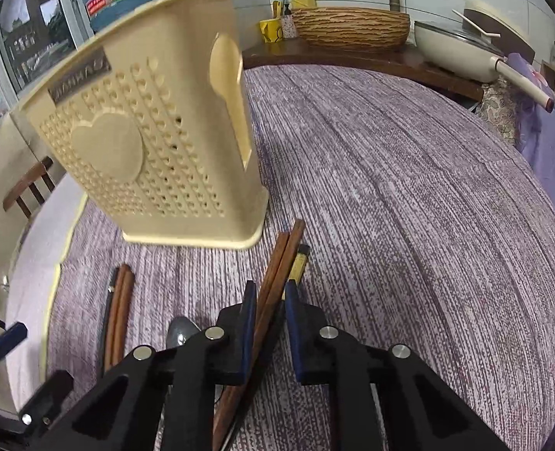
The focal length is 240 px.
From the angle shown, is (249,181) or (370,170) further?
(370,170)

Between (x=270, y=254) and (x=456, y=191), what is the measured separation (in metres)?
0.180

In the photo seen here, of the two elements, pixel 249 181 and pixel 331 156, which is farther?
pixel 331 156

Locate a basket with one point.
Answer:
(351,26)

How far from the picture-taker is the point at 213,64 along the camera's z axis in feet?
0.261

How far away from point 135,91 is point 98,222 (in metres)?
0.204

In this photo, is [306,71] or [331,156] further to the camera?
[306,71]

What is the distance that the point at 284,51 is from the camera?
583mm

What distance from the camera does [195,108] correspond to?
0.083 meters

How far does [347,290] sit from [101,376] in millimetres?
185

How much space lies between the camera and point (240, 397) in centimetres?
10.4

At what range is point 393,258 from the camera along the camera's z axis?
0.145m

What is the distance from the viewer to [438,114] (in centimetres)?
26.2

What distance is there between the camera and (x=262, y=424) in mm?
95

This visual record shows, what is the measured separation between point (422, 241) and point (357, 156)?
0.342ft

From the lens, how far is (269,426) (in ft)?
0.308

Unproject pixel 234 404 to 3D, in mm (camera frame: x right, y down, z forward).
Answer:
(-22, 96, 100)

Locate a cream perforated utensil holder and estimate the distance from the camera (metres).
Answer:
[146,150], 0.102 metres

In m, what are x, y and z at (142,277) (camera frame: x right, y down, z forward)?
(-0.105, 0.041, 0.162)

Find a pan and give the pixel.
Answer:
(459,45)
